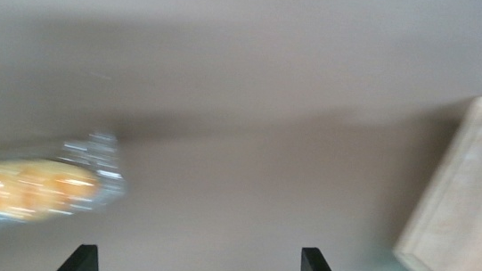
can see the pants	No
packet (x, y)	(24,188)
